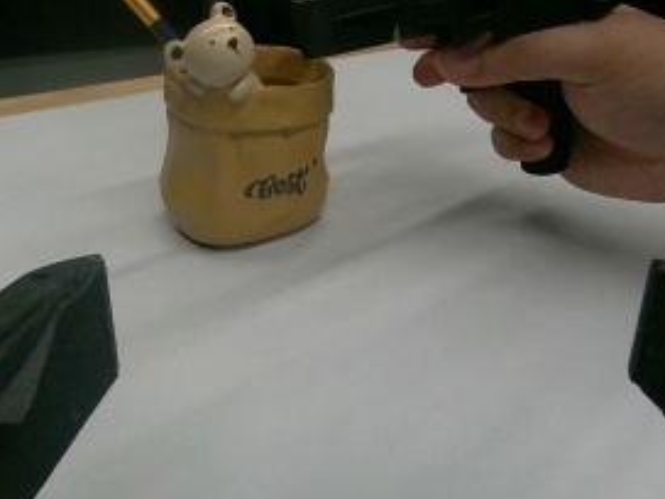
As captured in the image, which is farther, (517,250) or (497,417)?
(517,250)

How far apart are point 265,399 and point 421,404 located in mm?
55

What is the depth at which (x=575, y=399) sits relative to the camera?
0.197 m

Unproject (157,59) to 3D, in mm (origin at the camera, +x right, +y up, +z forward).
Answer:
(-575, 623, 1728)

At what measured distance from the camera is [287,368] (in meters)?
0.196

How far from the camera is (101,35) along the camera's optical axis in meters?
1.615

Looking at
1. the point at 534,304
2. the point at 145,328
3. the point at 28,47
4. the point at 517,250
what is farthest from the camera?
the point at 28,47

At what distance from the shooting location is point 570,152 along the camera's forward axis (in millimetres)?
268

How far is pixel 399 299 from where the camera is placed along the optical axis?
0.236 m

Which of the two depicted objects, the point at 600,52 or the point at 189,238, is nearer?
the point at 600,52

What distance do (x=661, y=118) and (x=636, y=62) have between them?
28 mm

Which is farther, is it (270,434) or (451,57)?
(451,57)

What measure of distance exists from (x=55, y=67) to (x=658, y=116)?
172.0 centimetres

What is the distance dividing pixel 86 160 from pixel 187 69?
150mm

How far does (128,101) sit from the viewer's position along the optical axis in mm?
409

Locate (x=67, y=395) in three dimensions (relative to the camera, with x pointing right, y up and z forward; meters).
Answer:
(-0.038, -0.021, 0.074)

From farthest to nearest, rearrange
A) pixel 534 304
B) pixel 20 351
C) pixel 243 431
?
pixel 534 304 → pixel 243 431 → pixel 20 351

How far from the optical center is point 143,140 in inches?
13.78

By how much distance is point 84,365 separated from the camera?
7.9 cm

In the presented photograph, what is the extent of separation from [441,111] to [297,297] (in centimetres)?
27.9

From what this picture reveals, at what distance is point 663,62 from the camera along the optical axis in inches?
8.41

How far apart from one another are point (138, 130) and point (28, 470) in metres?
0.332

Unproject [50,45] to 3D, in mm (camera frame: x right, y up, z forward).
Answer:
(-835, 603, 1541)
